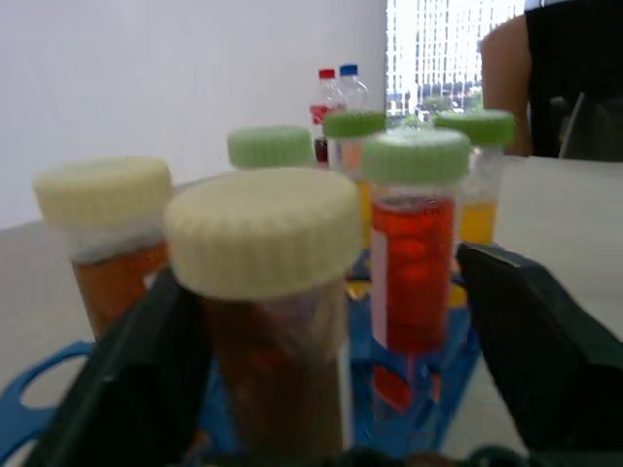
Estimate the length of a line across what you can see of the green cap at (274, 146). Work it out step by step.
Real size ≈ 3.4 cm
Edge pixels: (228, 149), (310, 144)
Apparent size = √((310 - 228)² + (149 - 144)²) = 82 px
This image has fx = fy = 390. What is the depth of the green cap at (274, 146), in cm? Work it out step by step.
Depth = focal length · real size / apparent size = 390 · 3.4 / 82 = 16.2 cm
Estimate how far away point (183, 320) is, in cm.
7.2
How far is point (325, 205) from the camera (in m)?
0.06
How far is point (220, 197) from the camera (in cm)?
7.0
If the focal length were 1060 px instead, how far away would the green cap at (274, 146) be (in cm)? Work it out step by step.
Depth = focal length · real size / apparent size = 1060 · 3.4 / 82 = 44.0 cm
